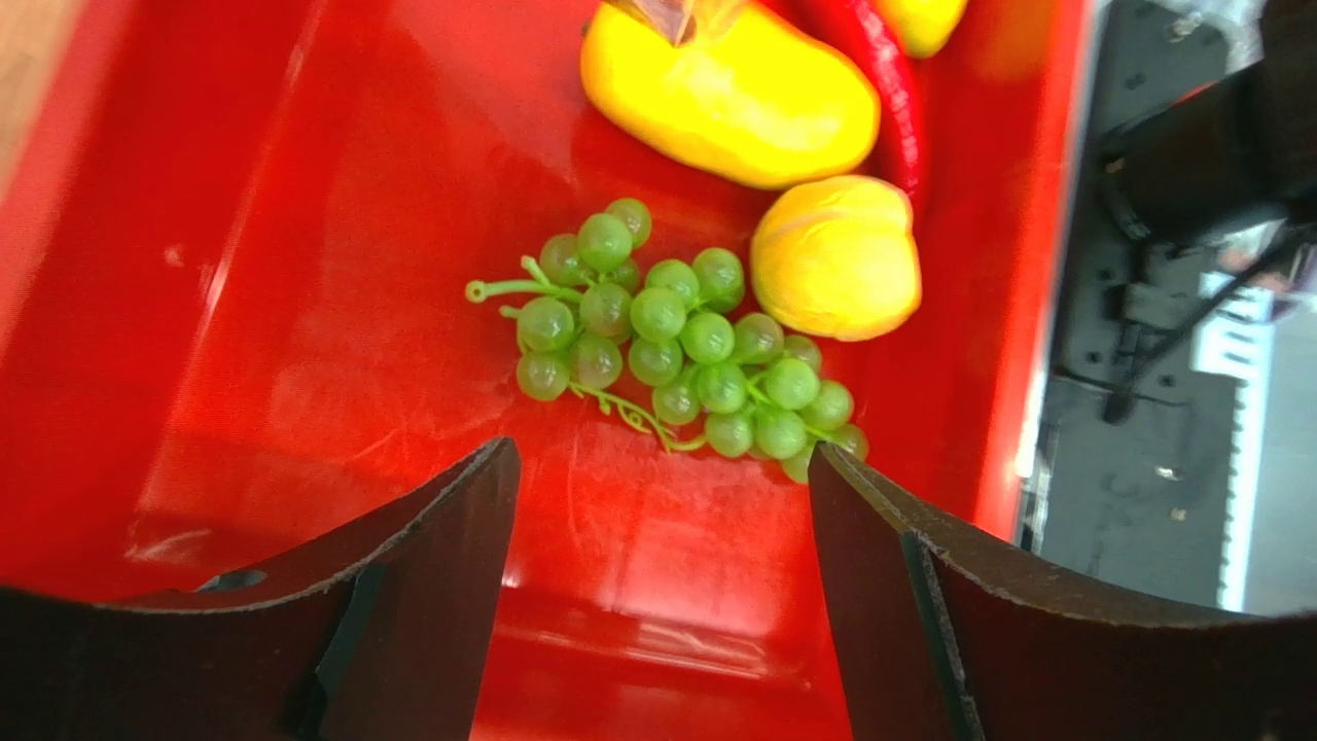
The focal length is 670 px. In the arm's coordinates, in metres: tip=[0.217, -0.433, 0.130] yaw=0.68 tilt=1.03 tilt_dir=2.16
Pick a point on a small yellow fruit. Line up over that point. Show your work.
Small yellow fruit: pixel (834, 255)
Where the gripper would land: (619, 468)
Offset right in the image ~ 0.068 m
Offset up in the image ~ 0.074 m
Image right, in the arm's axes = (cos(yaw), sin(yaw)) = (cos(0.68), sin(0.68)) = (0.778, 0.629)
Image up, in the arm's axes = (-sin(yaw), cos(yaw)) = (-0.629, 0.778)
Move = offset right * image right + offset up * image up = 0.068 * (0.778, 0.629) + 0.074 * (-0.629, 0.778) = (0.006, 0.100) m
Target = tip + move = (0.217, -0.433) + (0.006, 0.100) = (0.223, -0.333) m
Length of the move = sqrt(0.006**2 + 0.100**2) = 0.100 m
Lined up to begin with (within 0.02 m)? 0.100 >= 0.02, so no
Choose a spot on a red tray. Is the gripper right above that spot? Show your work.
Red tray: pixel (278, 232)
Where the gripper would land: (619, 468)
Offset right in the image ~ -0.129 m
Offset up in the image ~ 0.085 m
Image right, in the arm's axes = (cos(yaw), sin(yaw)) = (cos(0.68), sin(0.68)) = (0.778, 0.629)
Image up, in the arm's axes = (-sin(yaw), cos(yaw)) = (-0.629, 0.778)
Move = offset right * image right + offset up * image up = -0.129 * (0.778, 0.629) + 0.085 * (-0.629, 0.778) = (-0.154, -0.015) m
Target = tip + move = (0.217, -0.433) + (-0.154, -0.015) = (0.063, -0.448) m
Length of the move = sqrt((-0.154)**2 + (-0.015)**2) = 0.155 m
Lined up (within 0.02 m)? 0.155 >= 0.02, so no
